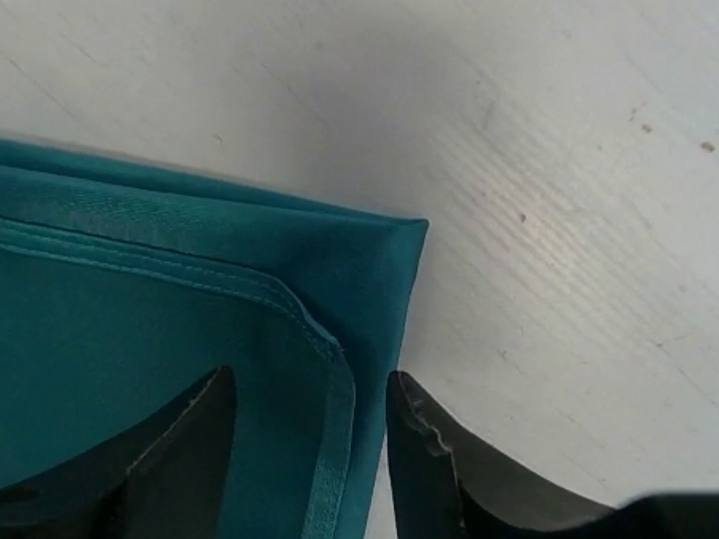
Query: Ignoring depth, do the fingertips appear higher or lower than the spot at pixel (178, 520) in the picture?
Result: higher
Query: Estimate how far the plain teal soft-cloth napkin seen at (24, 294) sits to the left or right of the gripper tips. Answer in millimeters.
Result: left by 79mm
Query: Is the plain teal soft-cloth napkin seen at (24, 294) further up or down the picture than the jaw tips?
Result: up
